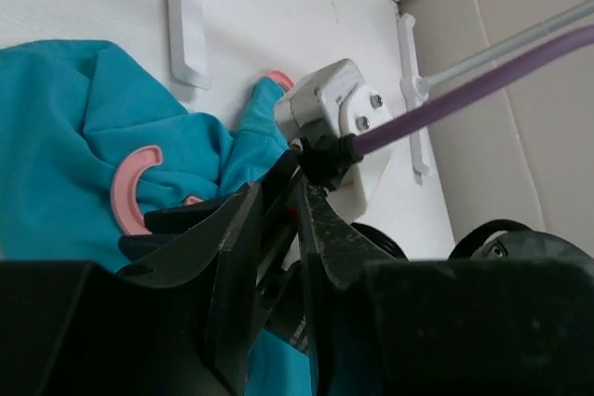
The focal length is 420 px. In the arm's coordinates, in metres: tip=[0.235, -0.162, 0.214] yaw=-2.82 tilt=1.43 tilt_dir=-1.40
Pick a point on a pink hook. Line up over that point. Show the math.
Pink hook: at (144, 158)
Going straight down, the gripper lands at: (56, 269)
Error right in the image ≈ 0.031 m
Error up in the image ≈ 0.079 m
Image right, in the arm's axes = (cos(yaw), sin(yaw)) = (cos(-2.82), sin(-2.82)) = (-0.949, -0.316)
Image up, in the arm's axes = (-sin(yaw), cos(yaw)) = (0.316, -0.949)
Move = error right × image right + error up × image up = 0.031 × (-0.949, -0.316) + 0.079 × (0.316, -0.949) = (-0.004, -0.085) m
Target = tip + move = (0.235, -0.162) + (-0.004, -0.085) = (0.231, -0.247) m
Length of the move = √((-0.004)² + (-0.085)²) = 0.085 m
Already lined up (within 0.02 m)? 0.085 ≥ 0.02, so no
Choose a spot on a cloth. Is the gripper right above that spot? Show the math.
Cloth: at (51, 113)
Going straight down, the gripper lands at: (56, 269)
Error right in the image ≈ -0.038 m
Error up in the image ≈ 0.089 m
Image right, in the arm's axes = (cos(yaw), sin(yaw)) = (cos(-2.82), sin(-2.82)) = (-0.949, -0.316)
Image up, in the arm's axes = (-sin(yaw), cos(yaw)) = (0.316, -0.949)
Move = error right × image right + error up × image up = -0.038 × (-0.949, -0.316) + 0.089 × (0.316, -0.949) = (0.064, -0.072) m
Target = tip + move = (0.235, -0.162) + (0.064, -0.072) = (0.299, -0.234) m
Length of the move = √(0.064² + (-0.072)²) = 0.096 m
Lined up (within 0.02 m)? 0.096 ≥ 0.02, so no
